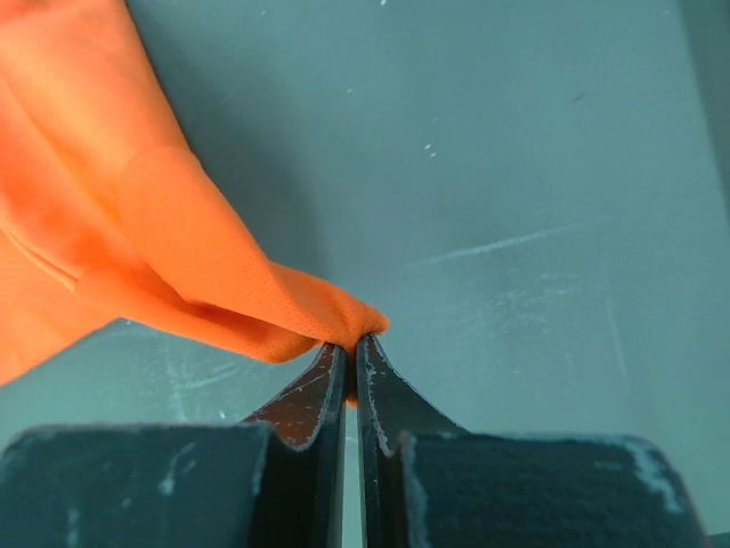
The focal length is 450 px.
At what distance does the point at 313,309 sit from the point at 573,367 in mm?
166

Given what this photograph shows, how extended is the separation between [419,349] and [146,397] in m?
0.162

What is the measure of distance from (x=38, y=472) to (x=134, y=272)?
0.794ft

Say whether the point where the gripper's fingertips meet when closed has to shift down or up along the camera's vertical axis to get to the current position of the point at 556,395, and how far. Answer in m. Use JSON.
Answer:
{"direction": "down", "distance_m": 0.044}

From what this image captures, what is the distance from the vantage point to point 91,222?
252 mm

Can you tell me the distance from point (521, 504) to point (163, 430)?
0.088 ft

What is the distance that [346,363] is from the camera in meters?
0.115

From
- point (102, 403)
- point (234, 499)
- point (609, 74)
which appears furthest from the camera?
point (102, 403)

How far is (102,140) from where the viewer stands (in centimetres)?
24.7

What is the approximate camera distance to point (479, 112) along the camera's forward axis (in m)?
0.242

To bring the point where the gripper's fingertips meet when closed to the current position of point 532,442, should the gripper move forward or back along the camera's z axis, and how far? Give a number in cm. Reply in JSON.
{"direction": "back", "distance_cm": 11.6}

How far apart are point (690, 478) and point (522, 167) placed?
192mm

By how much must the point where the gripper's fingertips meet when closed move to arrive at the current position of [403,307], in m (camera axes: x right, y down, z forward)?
(0.025, -0.004, 0.100)

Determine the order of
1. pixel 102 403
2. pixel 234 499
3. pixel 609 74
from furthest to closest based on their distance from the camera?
pixel 102 403, pixel 609 74, pixel 234 499

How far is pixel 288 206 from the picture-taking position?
0.825ft

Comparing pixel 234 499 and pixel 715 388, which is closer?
pixel 234 499

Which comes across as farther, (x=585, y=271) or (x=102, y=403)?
(x=102, y=403)

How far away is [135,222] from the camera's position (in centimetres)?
23.9

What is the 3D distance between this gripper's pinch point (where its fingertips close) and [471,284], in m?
0.116

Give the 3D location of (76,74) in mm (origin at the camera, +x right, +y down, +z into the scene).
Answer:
(-158, -111, 242)

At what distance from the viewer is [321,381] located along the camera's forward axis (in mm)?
98

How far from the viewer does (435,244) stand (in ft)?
0.808

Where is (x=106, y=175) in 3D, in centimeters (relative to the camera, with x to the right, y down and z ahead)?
(-14.6, -5.8, 25.0)

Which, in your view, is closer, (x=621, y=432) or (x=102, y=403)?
(x=621, y=432)

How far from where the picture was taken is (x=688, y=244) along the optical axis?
0.774 feet

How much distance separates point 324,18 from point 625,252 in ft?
0.686

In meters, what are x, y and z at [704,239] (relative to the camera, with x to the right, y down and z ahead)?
(0.181, -0.021, 0.235)
